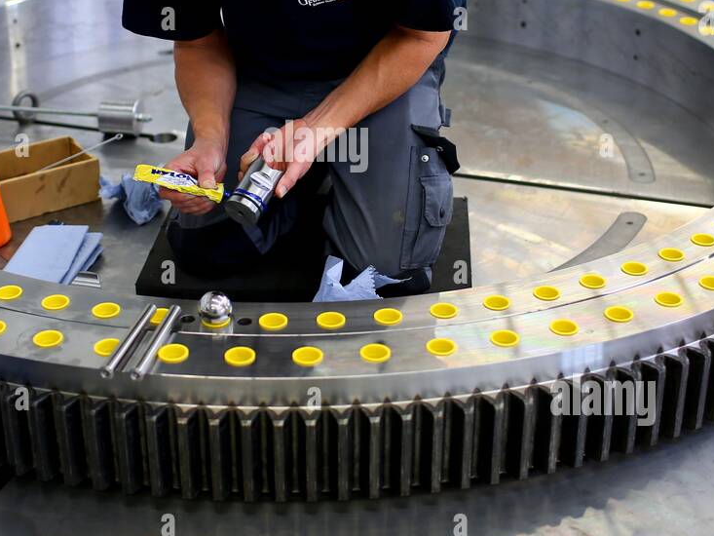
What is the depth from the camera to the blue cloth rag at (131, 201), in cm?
218.0
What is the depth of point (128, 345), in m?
1.335
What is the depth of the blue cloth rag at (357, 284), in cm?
166.8
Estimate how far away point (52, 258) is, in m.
1.952
